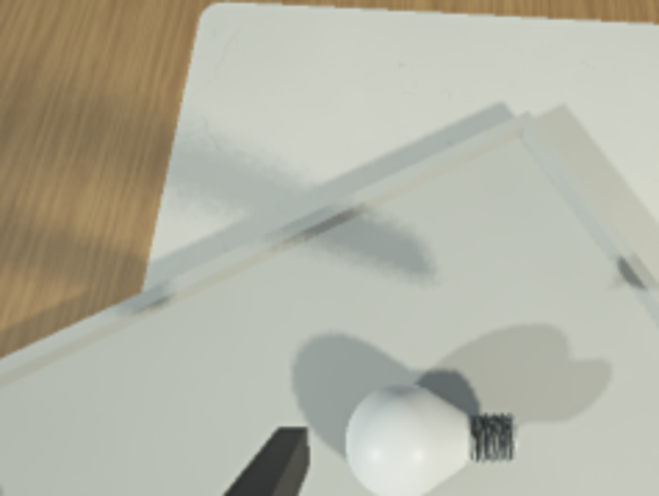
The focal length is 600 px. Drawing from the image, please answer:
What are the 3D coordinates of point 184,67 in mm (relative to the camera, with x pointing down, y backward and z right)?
(-86, -304, -66)

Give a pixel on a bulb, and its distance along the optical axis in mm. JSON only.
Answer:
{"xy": [422, 441], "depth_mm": 188}

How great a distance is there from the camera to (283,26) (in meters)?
0.31

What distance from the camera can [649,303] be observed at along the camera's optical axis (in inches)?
8.92

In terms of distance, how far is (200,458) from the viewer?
229 millimetres

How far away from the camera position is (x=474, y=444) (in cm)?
19.6

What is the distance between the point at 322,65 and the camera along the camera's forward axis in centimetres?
29.7

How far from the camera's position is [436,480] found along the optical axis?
0.19m

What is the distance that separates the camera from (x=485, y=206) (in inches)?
10.07

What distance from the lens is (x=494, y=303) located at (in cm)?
23.9
